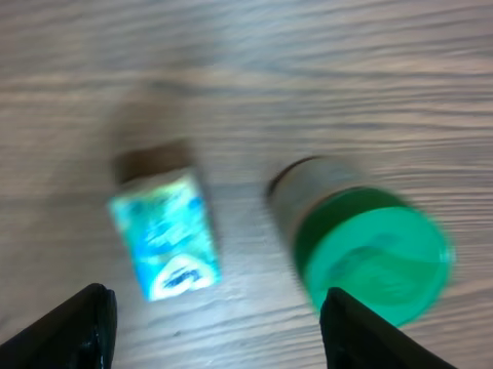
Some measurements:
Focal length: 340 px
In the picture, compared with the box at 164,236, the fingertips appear lower.
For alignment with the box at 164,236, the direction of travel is left.
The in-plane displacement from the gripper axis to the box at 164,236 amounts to 2.8 centimetres to the left and 4.0 centimetres down.
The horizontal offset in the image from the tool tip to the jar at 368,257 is 6.7 centimetres to the right.
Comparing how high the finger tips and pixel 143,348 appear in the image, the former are higher.
